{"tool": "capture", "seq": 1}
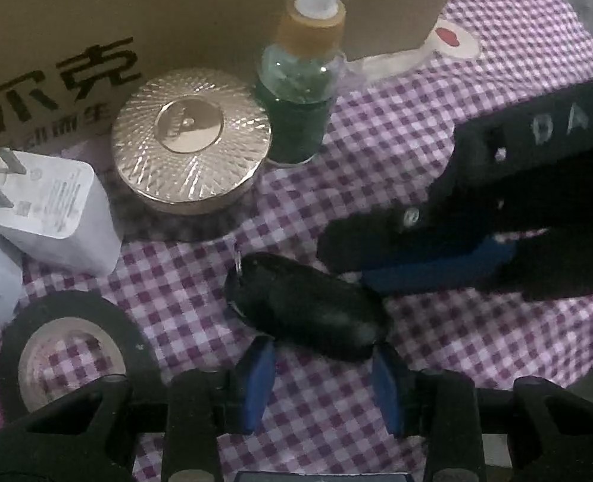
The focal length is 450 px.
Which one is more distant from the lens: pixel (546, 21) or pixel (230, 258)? In terms of distance to the camera, between pixel (546, 21) and pixel (230, 258) the larger belongs to pixel (546, 21).
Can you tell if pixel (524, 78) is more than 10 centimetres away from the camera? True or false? True
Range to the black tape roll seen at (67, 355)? The black tape roll seen at (67, 355) sits 13 centimetres from the camera.
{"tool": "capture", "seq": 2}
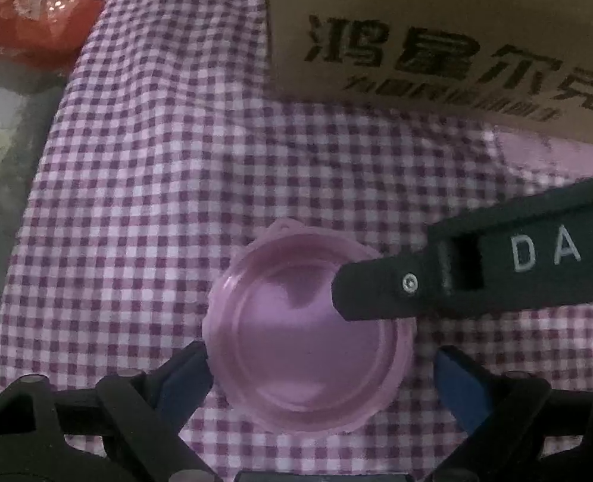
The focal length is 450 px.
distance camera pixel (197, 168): In camera coordinates, pixel (197, 168) has a depth of 18 centimetres.
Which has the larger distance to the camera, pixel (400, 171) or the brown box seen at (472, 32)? Of pixel (400, 171) and the brown box seen at (472, 32), the one with the larger depth is pixel (400, 171).
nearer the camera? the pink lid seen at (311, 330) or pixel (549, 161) Comparing the pink lid seen at (311, 330) and pixel (549, 161), the smaller distance from the camera belongs to the pink lid seen at (311, 330).
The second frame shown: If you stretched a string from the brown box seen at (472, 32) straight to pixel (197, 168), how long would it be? Straight-line distance, the brown box seen at (472, 32) to pixel (197, 168): 12 centimetres.
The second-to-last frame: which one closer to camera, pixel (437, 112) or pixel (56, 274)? Between pixel (56, 274) and pixel (437, 112), the nearer to the camera turns out to be pixel (56, 274).
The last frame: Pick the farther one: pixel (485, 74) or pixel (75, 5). Depth comparison of pixel (485, 74) and pixel (75, 5): the farther is pixel (75, 5).
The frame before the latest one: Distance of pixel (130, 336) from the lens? The estimated depth of pixel (130, 336) from the camera is 13 centimetres.
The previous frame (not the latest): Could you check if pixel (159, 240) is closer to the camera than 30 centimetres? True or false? True
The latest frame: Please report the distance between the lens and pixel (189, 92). The depth at pixel (189, 92) is 19 centimetres.
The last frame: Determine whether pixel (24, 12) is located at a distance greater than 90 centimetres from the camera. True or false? False
